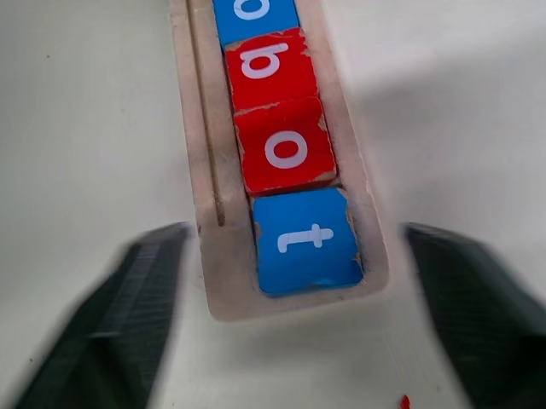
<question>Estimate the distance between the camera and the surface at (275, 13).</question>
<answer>13.5 cm.</answer>
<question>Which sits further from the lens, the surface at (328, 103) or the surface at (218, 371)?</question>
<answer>The surface at (328, 103).</answer>
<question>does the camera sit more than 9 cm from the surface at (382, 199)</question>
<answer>Yes.</answer>
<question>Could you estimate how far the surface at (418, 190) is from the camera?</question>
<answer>12.4 cm.</answer>
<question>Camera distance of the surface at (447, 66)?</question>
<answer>13.7 cm.</answer>
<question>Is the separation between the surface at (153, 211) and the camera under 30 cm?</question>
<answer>Yes.</answer>
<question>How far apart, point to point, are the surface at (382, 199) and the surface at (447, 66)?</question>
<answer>6.6 cm.</answer>
